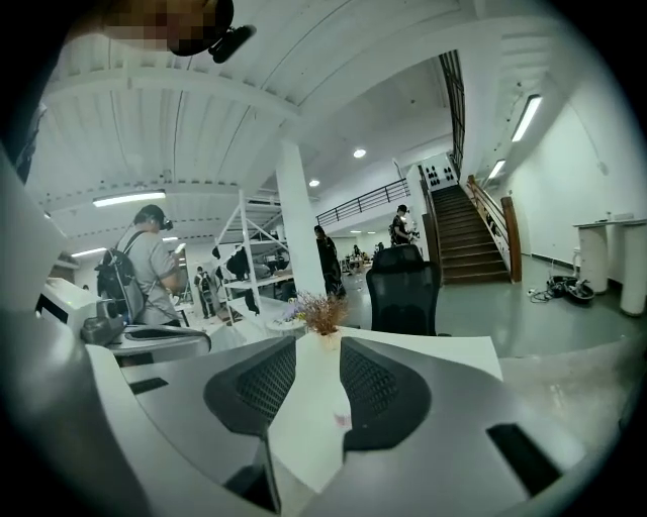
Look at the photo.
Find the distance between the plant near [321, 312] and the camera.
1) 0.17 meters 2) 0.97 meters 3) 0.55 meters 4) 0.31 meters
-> 3
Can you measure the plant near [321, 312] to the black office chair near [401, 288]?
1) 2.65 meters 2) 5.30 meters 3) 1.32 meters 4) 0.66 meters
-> 4
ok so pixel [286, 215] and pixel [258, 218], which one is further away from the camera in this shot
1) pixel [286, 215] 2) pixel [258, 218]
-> 2
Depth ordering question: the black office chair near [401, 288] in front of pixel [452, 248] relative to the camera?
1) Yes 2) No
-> 1
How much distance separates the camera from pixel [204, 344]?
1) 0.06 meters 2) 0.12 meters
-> 2
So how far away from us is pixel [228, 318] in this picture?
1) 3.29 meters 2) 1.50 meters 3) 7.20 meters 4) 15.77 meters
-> 1
